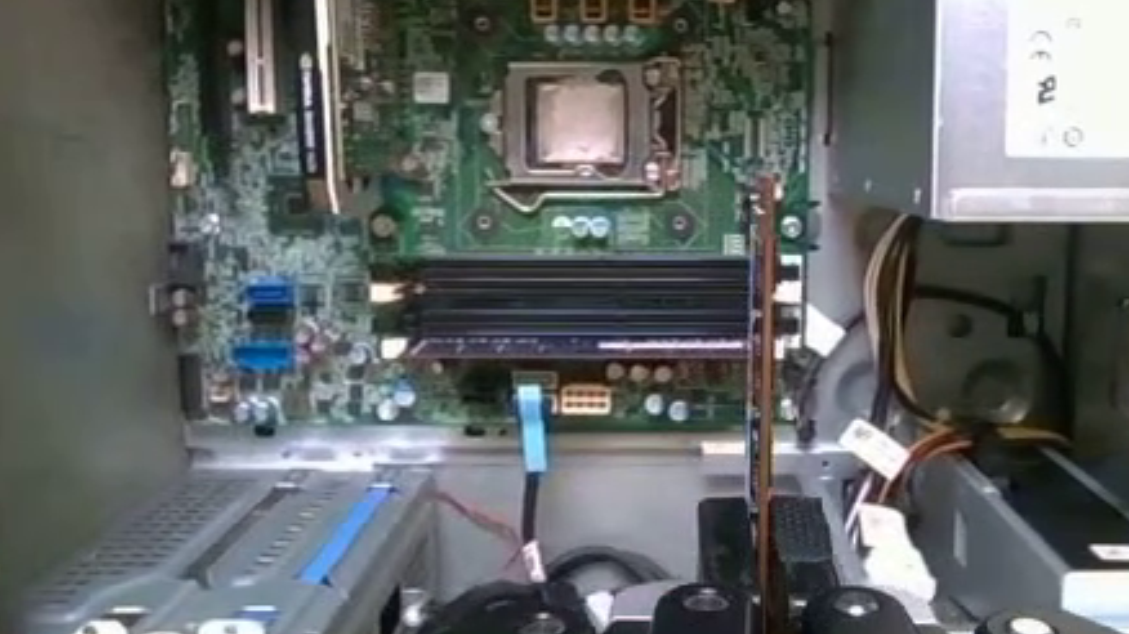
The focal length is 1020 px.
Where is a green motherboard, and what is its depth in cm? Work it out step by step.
Position in the image: (560, 16)
Opposite edges: (168, 85), (810, 85)
Apparent span = 810 - 168 = 642 px
Physical span: about 24.4 cm
Depth = focal length * physical span / apparent span = 1020 * 24.4 / 642 = 38.8 cm
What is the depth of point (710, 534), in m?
0.153
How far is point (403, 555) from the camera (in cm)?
36.1
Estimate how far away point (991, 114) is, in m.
0.252
